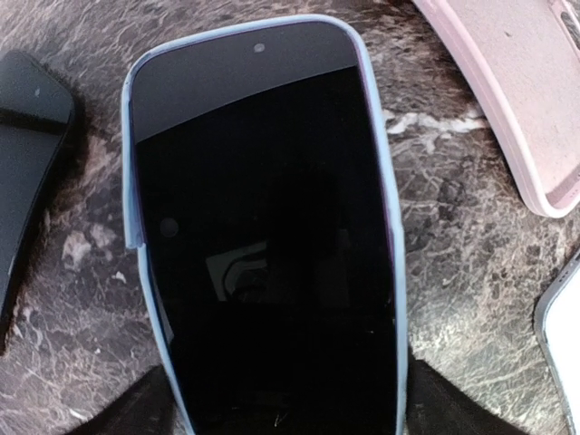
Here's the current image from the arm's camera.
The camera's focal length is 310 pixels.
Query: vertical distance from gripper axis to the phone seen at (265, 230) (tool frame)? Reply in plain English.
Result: Estimate: 47 millimetres up.
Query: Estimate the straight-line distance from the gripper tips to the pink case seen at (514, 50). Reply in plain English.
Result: The gap is 141 millimetres.
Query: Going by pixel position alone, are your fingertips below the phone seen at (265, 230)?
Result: Yes.
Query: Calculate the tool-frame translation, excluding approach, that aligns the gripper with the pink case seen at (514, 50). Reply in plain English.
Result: Shift 81 millimetres to the right and 110 millimetres up.
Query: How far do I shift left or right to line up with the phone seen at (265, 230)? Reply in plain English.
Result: Around 8 millimetres to the left.
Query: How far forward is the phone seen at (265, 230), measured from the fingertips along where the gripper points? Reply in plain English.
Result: That'd be 18 millimetres.
